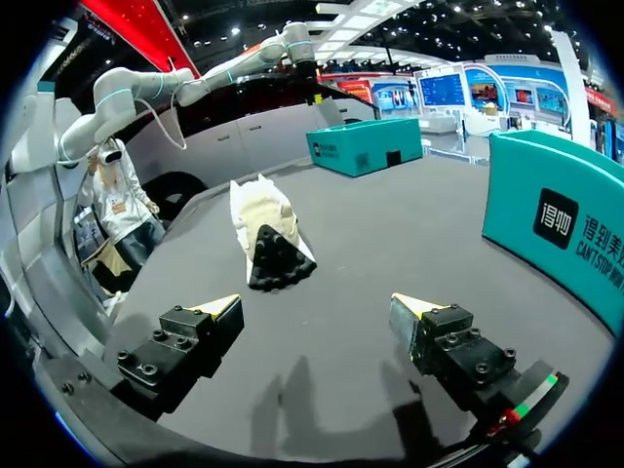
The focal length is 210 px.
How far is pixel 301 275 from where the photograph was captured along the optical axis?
255 millimetres

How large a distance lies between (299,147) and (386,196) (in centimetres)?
252.8

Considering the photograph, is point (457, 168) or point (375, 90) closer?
point (457, 168)

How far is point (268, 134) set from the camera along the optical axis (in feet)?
8.141

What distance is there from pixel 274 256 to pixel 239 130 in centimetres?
262.2

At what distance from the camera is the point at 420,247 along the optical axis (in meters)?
0.250

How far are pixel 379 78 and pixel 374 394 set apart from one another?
728.5 centimetres

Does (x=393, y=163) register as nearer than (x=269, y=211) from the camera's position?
No

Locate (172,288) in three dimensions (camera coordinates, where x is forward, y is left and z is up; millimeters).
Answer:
(282, 249, -110)

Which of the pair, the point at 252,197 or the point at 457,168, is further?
the point at 457,168

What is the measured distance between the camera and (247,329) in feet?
0.637

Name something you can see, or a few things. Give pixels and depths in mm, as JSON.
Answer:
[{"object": "shoe", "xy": [269, 228], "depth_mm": 216}]

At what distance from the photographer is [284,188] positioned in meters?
0.636

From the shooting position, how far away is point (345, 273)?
245 millimetres

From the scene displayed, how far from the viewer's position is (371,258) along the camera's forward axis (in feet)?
0.840

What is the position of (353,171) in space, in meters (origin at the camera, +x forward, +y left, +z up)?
(0.566, -0.105, 0.151)

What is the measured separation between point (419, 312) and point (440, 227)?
0.250 metres

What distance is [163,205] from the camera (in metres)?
2.240
